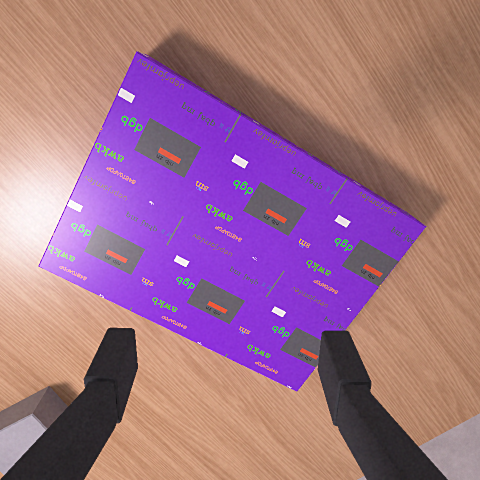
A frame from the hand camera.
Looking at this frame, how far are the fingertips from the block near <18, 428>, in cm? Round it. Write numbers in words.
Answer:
twenty-eight centimetres
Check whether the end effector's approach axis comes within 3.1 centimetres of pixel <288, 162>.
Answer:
nope
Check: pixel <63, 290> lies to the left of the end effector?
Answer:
yep
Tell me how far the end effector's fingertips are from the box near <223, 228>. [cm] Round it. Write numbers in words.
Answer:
fourteen centimetres
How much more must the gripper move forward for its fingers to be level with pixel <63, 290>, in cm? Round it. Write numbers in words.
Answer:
seventeen centimetres
